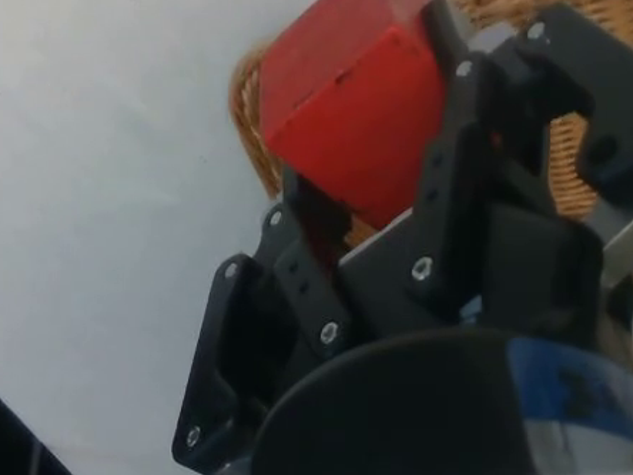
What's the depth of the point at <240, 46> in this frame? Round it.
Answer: 0.47 m
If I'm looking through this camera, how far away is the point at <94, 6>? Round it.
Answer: 0.46 m
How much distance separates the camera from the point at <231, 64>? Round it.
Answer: 0.47 m
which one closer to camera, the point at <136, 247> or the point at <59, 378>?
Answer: the point at <136, 247>
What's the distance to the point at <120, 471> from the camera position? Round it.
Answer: 0.73 m
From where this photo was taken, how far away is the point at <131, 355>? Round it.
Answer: 0.64 m
